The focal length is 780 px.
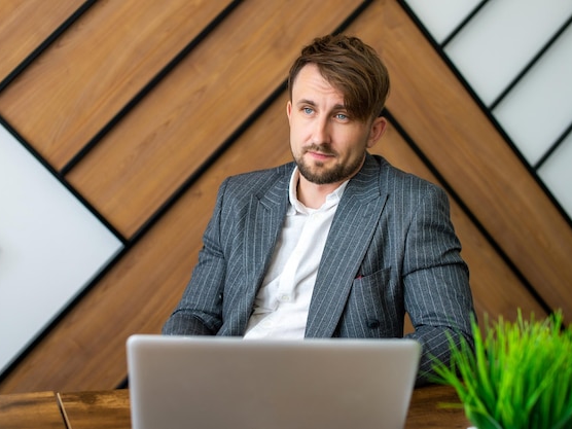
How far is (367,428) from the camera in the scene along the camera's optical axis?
1045 millimetres

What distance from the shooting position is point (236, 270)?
1.91m

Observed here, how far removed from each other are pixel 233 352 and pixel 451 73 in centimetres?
214

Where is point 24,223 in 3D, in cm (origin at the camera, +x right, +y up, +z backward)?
(-85, -3, -254)

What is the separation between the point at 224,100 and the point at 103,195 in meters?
0.52

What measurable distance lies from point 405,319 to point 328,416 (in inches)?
73.0

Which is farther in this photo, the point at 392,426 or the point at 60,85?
the point at 60,85

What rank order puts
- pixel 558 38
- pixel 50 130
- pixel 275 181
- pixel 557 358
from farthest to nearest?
1. pixel 558 38
2. pixel 50 130
3. pixel 275 181
4. pixel 557 358

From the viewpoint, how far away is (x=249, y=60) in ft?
8.81

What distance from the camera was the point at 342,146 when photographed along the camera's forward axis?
74.6 inches

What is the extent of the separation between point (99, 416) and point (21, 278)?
1379mm

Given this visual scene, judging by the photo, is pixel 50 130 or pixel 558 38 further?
pixel 558 38

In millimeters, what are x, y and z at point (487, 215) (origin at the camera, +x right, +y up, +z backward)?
(757, -4, -2920)

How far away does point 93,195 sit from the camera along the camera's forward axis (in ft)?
8.44

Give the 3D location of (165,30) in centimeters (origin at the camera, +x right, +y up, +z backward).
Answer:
(-41, 62, -261)

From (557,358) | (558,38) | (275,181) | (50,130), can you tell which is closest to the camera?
(557,358)

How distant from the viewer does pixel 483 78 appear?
2.94 m

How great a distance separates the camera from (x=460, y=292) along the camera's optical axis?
1718mm

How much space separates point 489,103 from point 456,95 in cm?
16

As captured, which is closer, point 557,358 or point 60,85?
point 557,358

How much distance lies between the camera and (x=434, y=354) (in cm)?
159

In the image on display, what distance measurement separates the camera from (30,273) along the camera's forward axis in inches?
101

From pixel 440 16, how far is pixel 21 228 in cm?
168
